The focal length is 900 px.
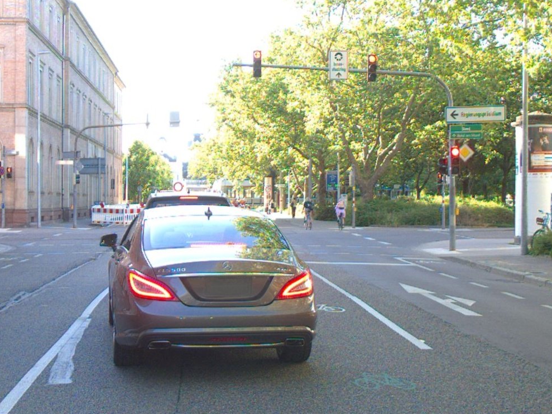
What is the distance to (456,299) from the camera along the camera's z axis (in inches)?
574

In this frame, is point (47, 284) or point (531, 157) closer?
point (47, 284)

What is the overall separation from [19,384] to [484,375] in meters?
4.05

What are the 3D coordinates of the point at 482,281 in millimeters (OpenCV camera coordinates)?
(4073, 1408, 18155)

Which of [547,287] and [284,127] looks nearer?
[547,287]

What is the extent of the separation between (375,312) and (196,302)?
555 centimetres

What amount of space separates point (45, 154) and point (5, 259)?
1108 inches

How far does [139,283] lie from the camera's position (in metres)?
7.62

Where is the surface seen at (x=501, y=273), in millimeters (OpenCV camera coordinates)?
(5091, 1441, 20810)

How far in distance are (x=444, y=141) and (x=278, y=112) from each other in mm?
12561

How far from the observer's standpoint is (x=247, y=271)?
758 cm

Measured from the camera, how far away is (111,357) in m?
8.74

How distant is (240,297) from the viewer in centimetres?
757

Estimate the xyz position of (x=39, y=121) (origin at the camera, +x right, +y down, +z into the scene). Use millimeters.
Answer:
(-12135, -4201, 45616)

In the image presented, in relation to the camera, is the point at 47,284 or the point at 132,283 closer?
the point at 132,283

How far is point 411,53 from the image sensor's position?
54.2 metres

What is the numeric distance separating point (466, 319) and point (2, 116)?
37400 mm

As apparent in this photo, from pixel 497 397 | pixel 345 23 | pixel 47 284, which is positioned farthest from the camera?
pixel 345 23

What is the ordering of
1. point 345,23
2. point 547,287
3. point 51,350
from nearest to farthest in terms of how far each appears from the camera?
point 51,350
point 547,287
point 345,23

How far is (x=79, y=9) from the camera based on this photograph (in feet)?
194

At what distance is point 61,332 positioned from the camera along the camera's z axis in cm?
1044

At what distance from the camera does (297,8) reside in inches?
1943

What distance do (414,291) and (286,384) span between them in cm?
853
